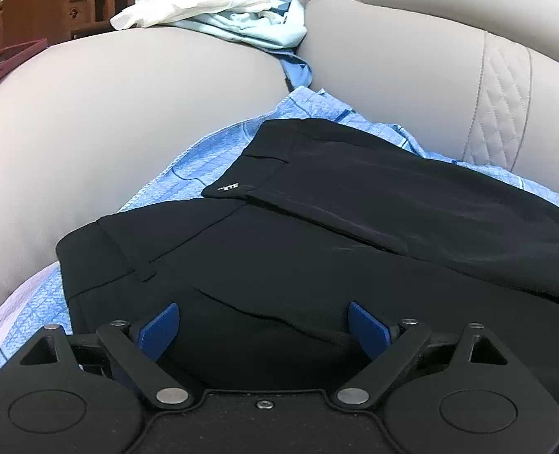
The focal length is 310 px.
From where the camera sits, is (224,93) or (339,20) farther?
(339,20)

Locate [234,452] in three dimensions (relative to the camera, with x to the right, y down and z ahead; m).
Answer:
(-0.007, 0.040, 0.043)

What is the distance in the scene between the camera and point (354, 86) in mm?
426

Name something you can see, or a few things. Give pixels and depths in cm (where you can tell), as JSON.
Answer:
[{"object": "small metal clasp", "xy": [228, 187]}, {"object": "black pants", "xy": [349, 236]}, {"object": "blue towel", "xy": [192, 170], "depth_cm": 27.6}, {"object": "grey sofa", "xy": [122, 116], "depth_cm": 23.6}]

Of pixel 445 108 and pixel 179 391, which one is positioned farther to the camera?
pixel 445 108

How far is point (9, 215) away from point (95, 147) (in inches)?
3.63

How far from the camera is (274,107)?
38.6 centimetres

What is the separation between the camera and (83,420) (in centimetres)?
4.2

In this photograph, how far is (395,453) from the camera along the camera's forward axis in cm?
4.1

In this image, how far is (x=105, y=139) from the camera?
0.220m

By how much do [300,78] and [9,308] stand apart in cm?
45.7

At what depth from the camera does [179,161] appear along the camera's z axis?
27.0cm

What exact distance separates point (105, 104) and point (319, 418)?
282mm

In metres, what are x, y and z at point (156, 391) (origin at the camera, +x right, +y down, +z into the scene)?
(-0.027, 0.038, 0.058)

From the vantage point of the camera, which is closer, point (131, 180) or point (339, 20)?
point (131, 180)

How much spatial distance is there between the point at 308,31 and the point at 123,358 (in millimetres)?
543

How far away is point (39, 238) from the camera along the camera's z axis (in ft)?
0.562

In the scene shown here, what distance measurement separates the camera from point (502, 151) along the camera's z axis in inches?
13.44
